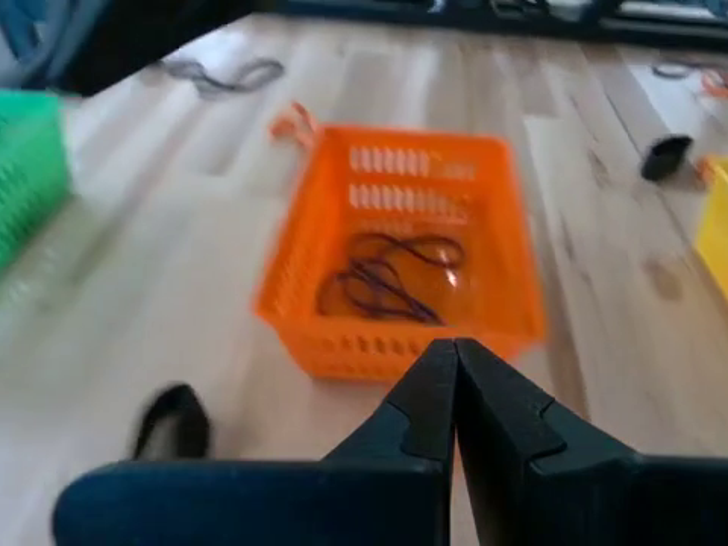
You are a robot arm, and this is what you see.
In the real scene, pixel <40, 105> and pixel <643, 244> are separated by 377 millimeters, point to point.
As the crow flies, pixel <586, 116> to pixel <266, 188> is 291 millimeters.
The photo places pixel <442, 149> at a depth of 288 millimeters.
From the look of it, pixel <266, 188> is 345 millimeters from the camera.
The distance from the camera to pixel <382, 152> is 294 millimeters.
Given pixel <586, 116> and pixel <325, 131>, the farther one from the lens is pixel <586, 116>.
The straight-line distance between pixel <325, 131> and pixel <442, 149> is 69 millimeters.
